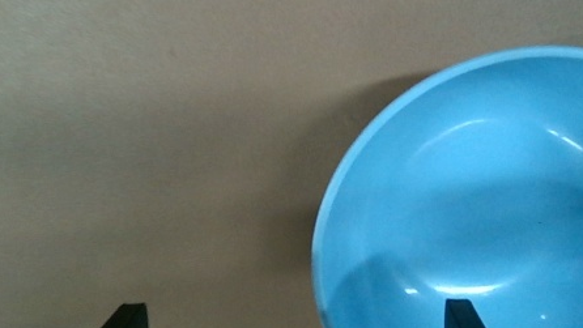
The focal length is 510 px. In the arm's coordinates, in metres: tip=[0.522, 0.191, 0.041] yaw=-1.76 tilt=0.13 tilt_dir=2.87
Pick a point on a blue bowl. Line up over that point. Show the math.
Blue bowl: pixel (549, 186)
Going straight down, the gripper lands at: (307, 242)
Offset right in the picture ≈ 0.098 m
Offset up in the picture ≈ 0.026 m
Picture right, in the arm's axes = (cos(yaw), sin(yaw)) = (cos(-1.76), sin(-1.76)) = (-0.188, -0.982)
Picture up, in the arm's axes = (-sin(yaw), cos(yaw)) = (0.982, -0.188)
Move = offset right × picture right + offset up × picture up = 0.098 × (-0.188, -0.982) + 0.026 × (0.982, -0.188) = (0.007, -0.101) m
Goal = tip + move = (0.522, 0.191) + (0.007, -0.101) = (0.529, 0.090) m
Length of the move = √(0.007² + (-0.101)²) = 0.101 m
Lined up before moving (within 0.02 m)? 0.101 ≥ 0.02, so no
